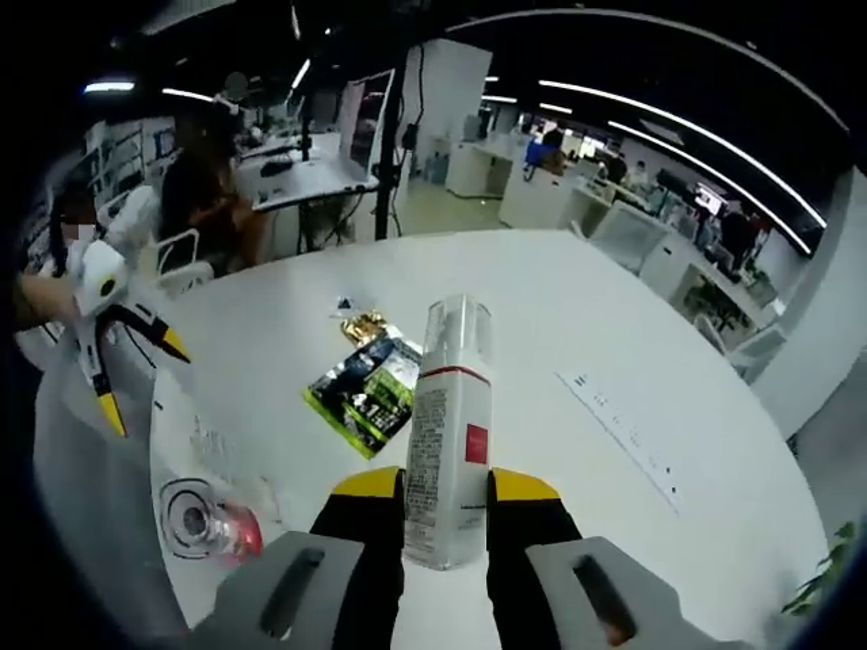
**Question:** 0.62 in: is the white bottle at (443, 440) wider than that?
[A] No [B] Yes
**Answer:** B

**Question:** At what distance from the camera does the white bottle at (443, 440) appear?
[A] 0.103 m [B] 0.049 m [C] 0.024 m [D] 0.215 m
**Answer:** A

